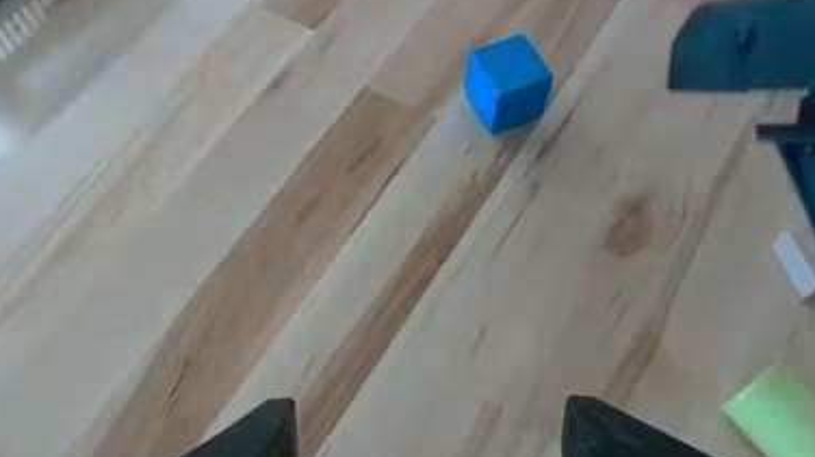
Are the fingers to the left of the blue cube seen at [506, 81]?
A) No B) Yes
B
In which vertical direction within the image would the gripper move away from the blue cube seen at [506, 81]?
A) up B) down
B
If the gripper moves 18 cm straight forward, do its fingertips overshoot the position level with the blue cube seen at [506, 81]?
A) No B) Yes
A
